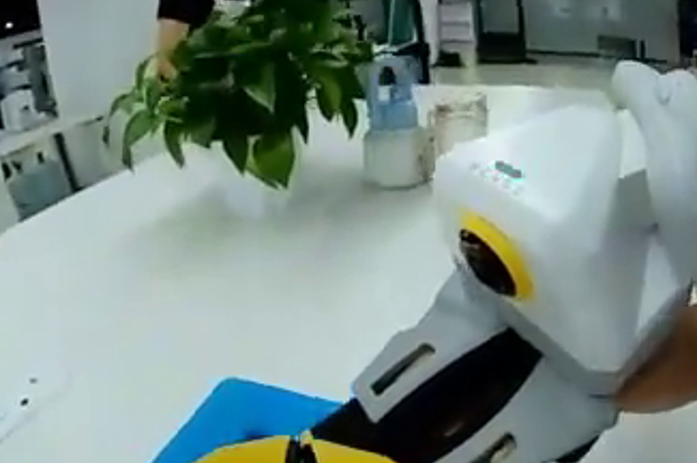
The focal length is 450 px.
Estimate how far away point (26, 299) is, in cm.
55.5
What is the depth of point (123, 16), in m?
2.56
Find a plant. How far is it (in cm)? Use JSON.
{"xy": [245, 82], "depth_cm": 53.1}
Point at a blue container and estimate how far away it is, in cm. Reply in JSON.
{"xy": [245, 412], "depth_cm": 30.6}
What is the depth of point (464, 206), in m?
0.11
